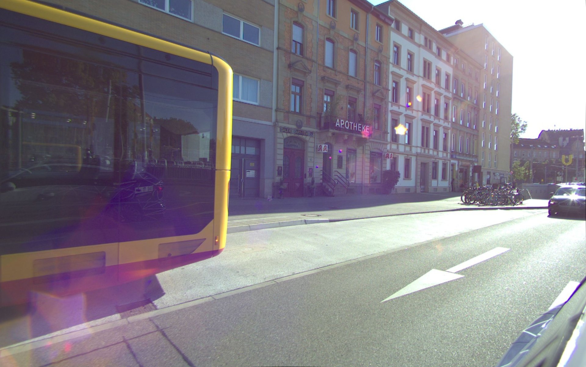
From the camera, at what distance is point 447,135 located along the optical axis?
119 feet

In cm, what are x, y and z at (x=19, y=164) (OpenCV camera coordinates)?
(-429, -23, 483)

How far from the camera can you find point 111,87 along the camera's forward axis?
3540 mm

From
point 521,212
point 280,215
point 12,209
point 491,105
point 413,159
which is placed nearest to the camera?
point 12,209

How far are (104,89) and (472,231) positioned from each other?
9478mm

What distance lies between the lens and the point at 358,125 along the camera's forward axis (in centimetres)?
2285

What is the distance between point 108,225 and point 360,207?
1179 centimetres

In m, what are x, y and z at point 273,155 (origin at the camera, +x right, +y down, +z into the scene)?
(-0.99, -1.50, 19.22)

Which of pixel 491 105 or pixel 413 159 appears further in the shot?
pixel 491 105

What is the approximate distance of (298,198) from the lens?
729 inches

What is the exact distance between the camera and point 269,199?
56.1ft

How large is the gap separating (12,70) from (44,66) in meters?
0.27

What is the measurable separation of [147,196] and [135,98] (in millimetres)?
1177

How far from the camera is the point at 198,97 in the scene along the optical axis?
13.4 ft

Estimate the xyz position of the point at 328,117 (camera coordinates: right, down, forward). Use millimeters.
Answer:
(2751, -4170, 21222)

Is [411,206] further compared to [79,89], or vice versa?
[411,206]

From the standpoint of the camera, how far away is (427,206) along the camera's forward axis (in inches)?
585

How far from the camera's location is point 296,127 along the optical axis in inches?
794

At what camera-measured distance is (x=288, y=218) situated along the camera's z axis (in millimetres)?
8977

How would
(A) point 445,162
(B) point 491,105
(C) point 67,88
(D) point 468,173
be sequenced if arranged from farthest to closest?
1. (B) point 491,105
2. (D) point 468,173
3. (A) point 445,162
4. (C) point 67,88

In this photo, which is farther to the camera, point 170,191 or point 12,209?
point 170,191

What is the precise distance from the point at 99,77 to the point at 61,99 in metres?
1.93

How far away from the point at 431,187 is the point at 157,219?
33.9 metres
